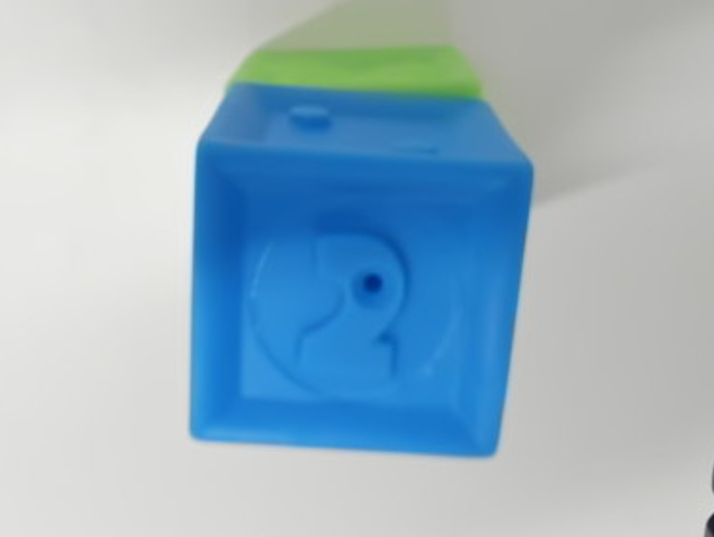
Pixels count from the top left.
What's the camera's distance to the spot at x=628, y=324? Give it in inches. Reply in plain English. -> The z-distance from the camera to the spot at x=628, y=324 is 10.8 in.
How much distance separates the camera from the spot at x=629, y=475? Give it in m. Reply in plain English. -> Measured from the camera, the spot at x=629, y=475 is 0.292 m away.
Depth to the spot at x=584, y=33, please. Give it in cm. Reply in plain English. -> In this image, the depth of the spot at x=584, y=33 is roughly 24.7 cm.
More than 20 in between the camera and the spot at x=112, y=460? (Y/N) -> N.
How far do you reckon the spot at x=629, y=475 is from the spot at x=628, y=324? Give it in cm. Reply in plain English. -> Measured in 3D, the distance from the spot at x=629, y=475 to the spot at x=628, y=324 is 4.9 cm.
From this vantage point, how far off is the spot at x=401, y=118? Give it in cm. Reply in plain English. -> The z-distance from the camera to the spot at x=401, y=118 is 18.2 cm.
